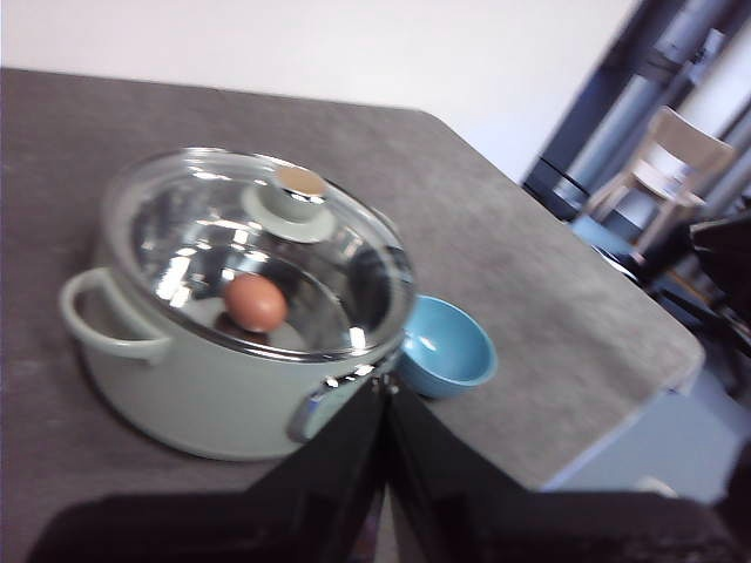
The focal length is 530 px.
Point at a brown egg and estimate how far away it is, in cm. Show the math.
Position in the image: (256, 305)
Edges: (232, 281), (277, 326)
Size in the image = sqrt((277 - 232)^2 + (326 - 281)^2) = 64 px
True size: about 5.1 cm
Depth = focal length * true size / size in the image = 530 * 5.1 / 64 = 42.2 cm
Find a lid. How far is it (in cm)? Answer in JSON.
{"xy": [196, 217], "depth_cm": 44.7}
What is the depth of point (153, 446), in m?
0.394
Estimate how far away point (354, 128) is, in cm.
99.6
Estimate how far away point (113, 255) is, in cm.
33.3
